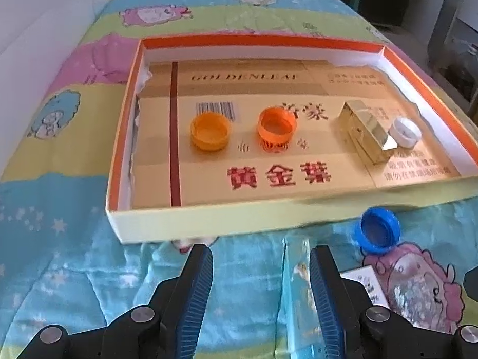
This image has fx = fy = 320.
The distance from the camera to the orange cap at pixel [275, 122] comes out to 26 centimetres.
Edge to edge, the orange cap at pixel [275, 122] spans 3 centimetres.
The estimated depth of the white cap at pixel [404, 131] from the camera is 27 centimetres.
